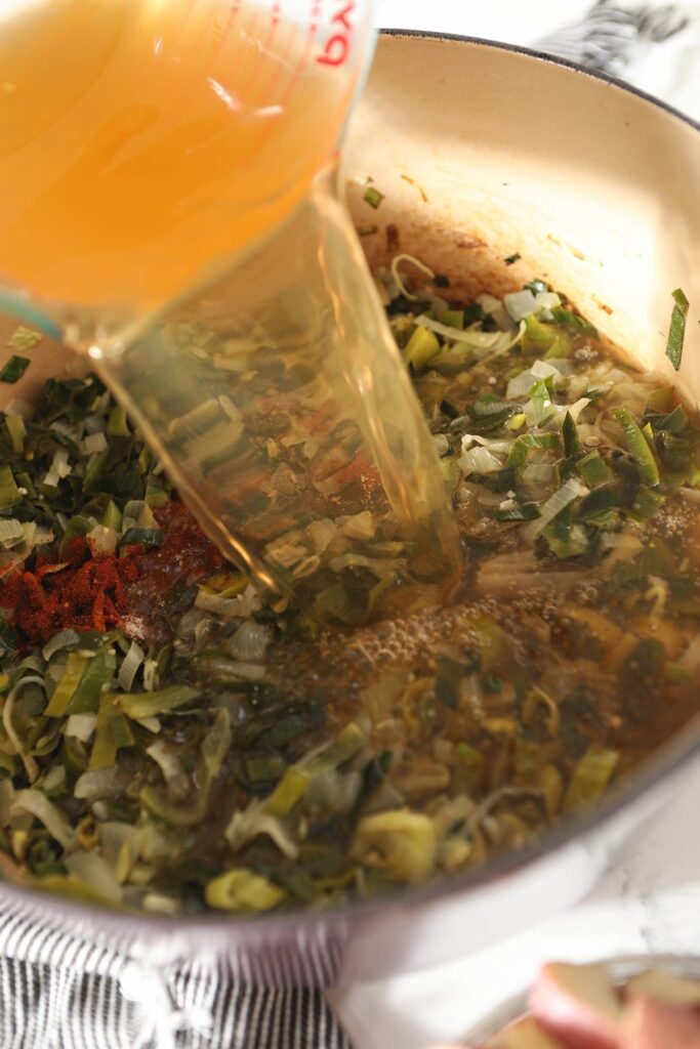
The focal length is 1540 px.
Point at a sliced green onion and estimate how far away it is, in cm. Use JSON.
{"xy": [676, 329], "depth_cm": 52.6}
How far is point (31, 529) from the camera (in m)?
0.549
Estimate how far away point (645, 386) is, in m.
0.550
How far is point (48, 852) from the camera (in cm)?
46.6
